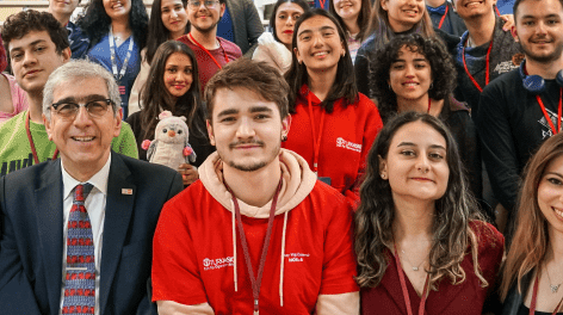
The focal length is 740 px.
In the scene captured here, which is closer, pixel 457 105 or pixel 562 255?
pixel 562 255

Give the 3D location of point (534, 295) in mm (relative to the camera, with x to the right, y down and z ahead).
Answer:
(677, 375, 2130)

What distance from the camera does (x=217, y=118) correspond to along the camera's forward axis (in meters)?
2.09

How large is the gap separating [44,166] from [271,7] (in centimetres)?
392

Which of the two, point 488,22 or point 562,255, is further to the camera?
point 488,22

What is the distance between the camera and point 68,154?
7.00ft

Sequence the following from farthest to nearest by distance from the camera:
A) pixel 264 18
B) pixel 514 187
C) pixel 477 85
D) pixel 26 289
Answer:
pixel 264 18
pixel 477 85
pixel 514 187
pixel 26 289

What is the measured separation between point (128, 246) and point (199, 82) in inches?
61.5

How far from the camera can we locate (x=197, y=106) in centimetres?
338

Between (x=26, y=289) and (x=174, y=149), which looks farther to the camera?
(x=174, y=149)

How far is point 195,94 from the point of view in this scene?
3.42 meters

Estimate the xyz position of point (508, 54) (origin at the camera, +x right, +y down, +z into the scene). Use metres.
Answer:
(1.09, -0.50, 3.80)

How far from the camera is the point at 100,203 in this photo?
2172 mm

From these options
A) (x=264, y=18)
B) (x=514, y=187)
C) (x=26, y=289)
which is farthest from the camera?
(x=264, y=18)

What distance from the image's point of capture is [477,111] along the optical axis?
10.7 ft

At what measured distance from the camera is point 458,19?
15.6ft

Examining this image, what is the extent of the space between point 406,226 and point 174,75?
5.16 feet

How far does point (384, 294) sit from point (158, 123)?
57.3 inches

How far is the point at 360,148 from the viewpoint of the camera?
2992 mm

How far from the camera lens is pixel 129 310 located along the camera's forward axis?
2068mm

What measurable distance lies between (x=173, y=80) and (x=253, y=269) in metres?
1.56

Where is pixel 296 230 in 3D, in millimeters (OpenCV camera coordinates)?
(37, 203, 2069)

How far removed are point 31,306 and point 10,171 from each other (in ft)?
2.45
